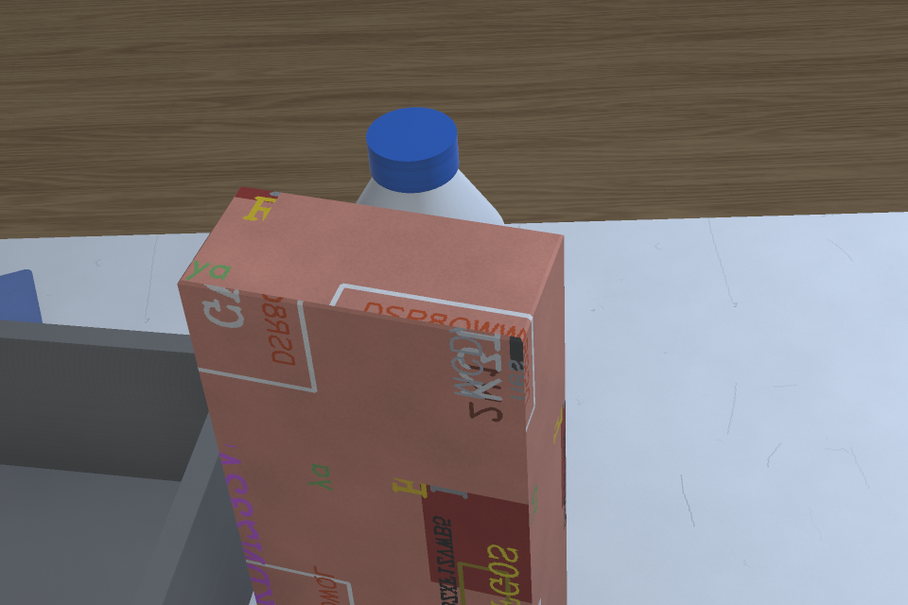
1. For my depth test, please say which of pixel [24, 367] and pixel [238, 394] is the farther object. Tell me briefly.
Pixel [24, 367] is further away.
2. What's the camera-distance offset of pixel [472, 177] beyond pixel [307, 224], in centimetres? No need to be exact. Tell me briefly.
About 141 cm further away.
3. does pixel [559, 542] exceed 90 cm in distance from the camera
No
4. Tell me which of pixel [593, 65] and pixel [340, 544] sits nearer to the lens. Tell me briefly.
pixel [340, 544]
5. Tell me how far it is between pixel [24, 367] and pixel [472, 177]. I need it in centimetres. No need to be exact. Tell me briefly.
My estimate is 129 cm.
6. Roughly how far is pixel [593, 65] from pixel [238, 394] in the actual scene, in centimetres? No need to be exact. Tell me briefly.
About 162 cm, straight-line.
